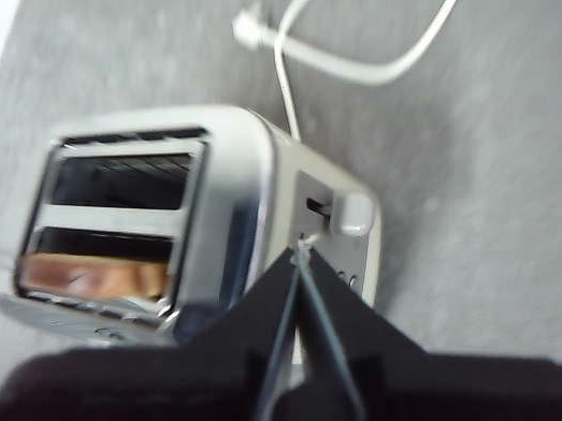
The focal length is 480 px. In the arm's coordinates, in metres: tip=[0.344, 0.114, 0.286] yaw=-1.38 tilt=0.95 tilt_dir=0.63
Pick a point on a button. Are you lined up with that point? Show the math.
Button: pixel (352, 213)
Where the gripper would land if it went straight down: (499, 347)
Gap right in the picture ~ -0.044 m
Gap up in the picture ~ 0.061 m
Picture right, in the arm's axes = (cos(yaw), sin(yaw)) = (cos(-1.38), sin(-1.38)) = (0.190, -0.982)
Picture up, in the arm's axes = (-sin(yaw), cos(yaw)) = (0.982, 0.190)
Move = gap right * picture right + gap up * picture up = -0.044 * (0.190, -0.982) + 0.061 * (0.982, 0.190) = (0.052, 0.055) m
Goal = tip + move = (0.344, 0.114) + (0.052, 0.055) = (0.396, 0.169) m
Length of the move = sqrt(0.052**2 + 0.055**2) = 0.076 m
Lined up (within 0.02 m)? 0.076 >= 0.02, so no
